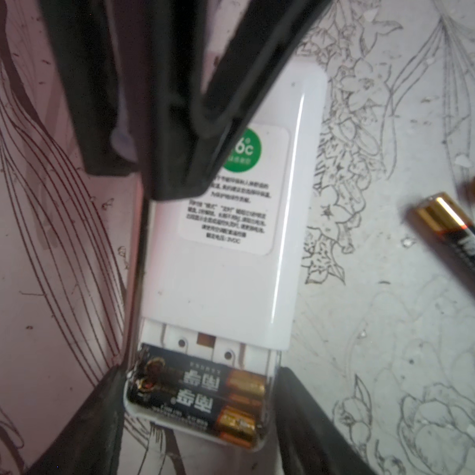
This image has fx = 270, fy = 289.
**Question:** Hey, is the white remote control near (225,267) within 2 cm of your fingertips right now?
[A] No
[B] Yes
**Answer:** A

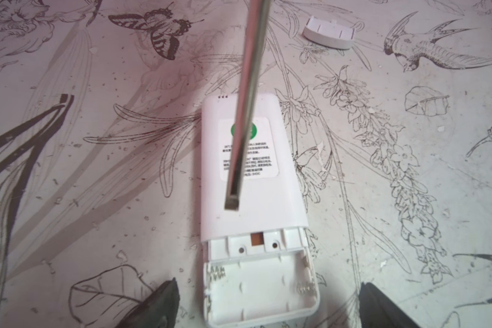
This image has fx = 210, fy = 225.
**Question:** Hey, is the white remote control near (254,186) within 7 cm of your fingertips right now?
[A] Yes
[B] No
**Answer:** A

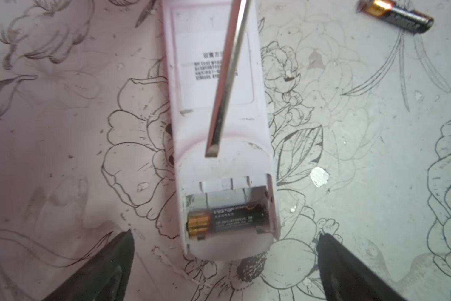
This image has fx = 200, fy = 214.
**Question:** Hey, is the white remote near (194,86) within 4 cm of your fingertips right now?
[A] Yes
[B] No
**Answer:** B

